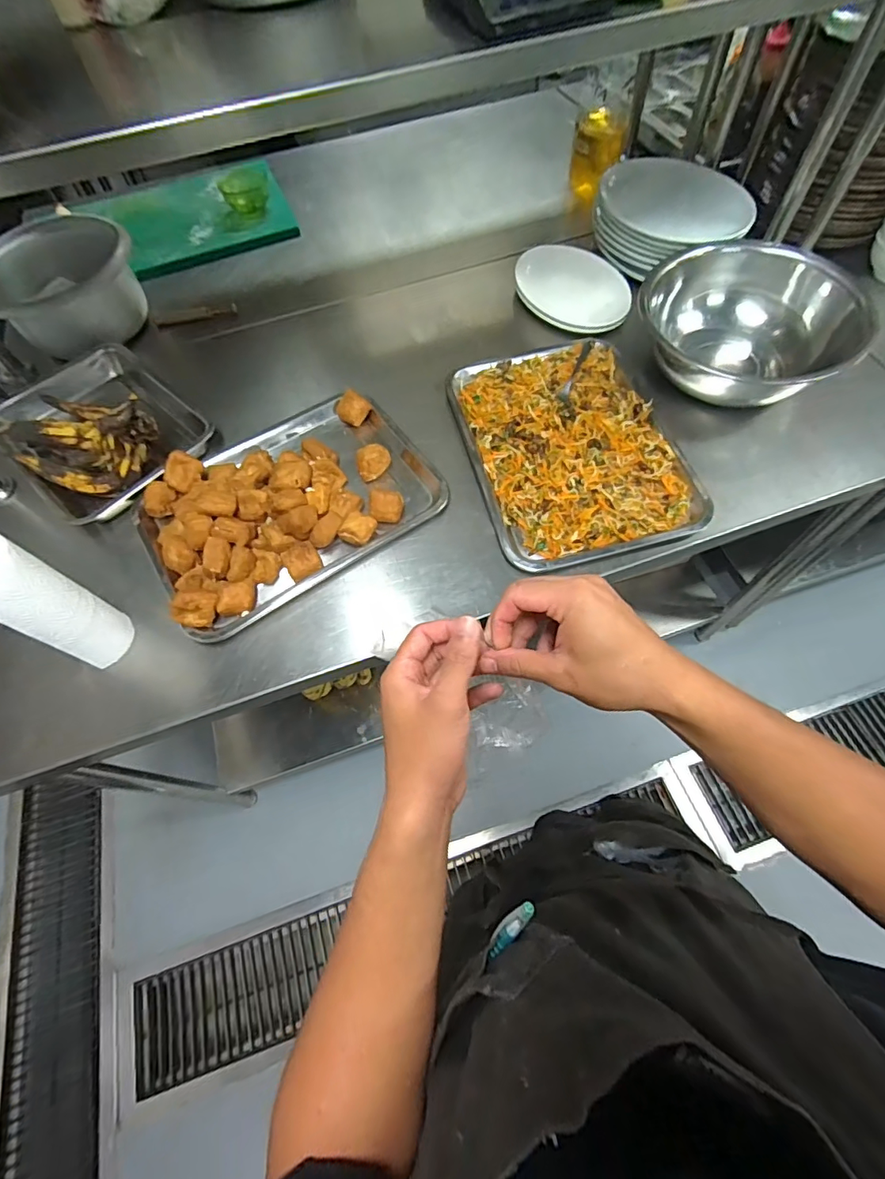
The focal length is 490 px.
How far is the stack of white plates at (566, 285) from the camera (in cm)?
93.3
